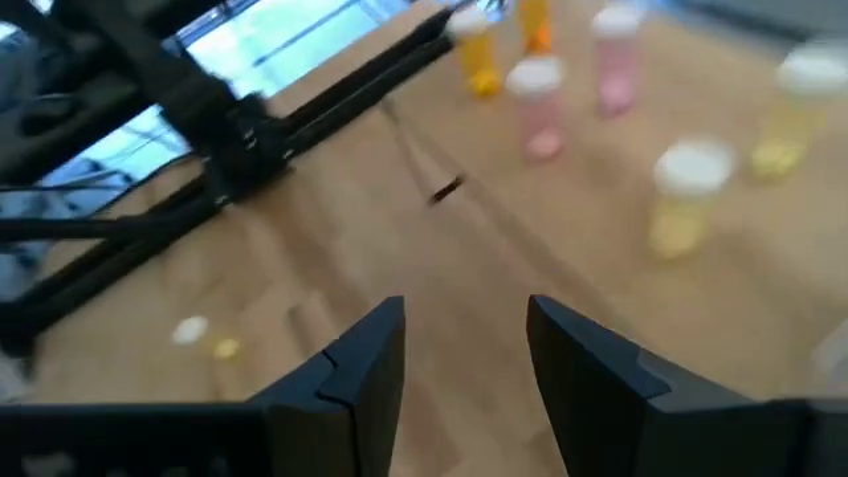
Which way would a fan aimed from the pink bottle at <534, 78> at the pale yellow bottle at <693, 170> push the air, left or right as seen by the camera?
Right.

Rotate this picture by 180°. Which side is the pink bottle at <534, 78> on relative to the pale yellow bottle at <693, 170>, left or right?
Right.

